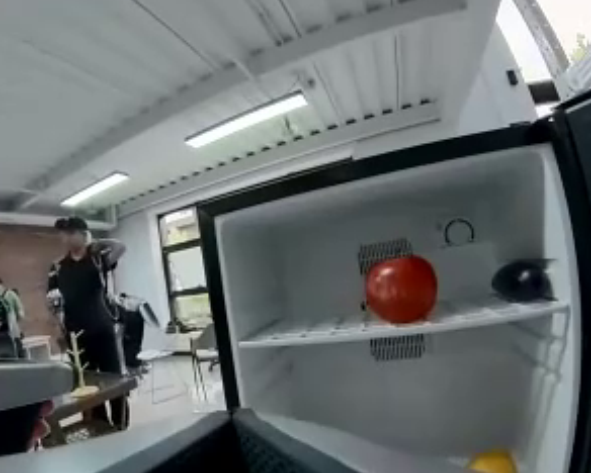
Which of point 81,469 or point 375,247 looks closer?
point 81,469

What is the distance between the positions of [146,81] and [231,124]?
32.38 inches

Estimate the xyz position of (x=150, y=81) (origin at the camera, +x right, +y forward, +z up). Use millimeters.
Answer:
(-1170, 2261, 1341)

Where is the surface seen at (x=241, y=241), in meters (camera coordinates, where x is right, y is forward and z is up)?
(-0.071, 0.407, -0.007)

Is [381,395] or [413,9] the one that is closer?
[381,395]

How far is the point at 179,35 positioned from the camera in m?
1.87

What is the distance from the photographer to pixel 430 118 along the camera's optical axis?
369.2cm

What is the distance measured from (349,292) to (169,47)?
2.31 metres

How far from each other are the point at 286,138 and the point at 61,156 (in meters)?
2.79

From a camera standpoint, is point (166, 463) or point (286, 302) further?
point (286, 302)

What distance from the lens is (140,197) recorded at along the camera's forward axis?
4.00 metres

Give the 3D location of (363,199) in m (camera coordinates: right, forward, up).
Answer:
(0.082, 0.374, 0.045)

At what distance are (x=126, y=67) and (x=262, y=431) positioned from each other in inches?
105.77

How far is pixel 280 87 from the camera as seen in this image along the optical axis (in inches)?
112.64

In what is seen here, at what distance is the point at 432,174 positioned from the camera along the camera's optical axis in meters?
0.31

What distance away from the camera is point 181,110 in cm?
250.6

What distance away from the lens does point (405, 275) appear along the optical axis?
1.044ft

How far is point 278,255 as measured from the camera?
0.52 metres

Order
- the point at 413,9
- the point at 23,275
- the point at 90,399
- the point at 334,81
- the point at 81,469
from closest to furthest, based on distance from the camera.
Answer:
the point at 81,469 → the point at 90,399 → the point at 413,9 → the point at 334,81 → the point at 23,275

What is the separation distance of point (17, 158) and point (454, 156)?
156.42 inches

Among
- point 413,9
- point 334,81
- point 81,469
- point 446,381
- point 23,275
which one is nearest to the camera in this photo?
point 81,469

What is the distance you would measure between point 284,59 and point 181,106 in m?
0.99

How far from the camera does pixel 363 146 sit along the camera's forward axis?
399.3 cm
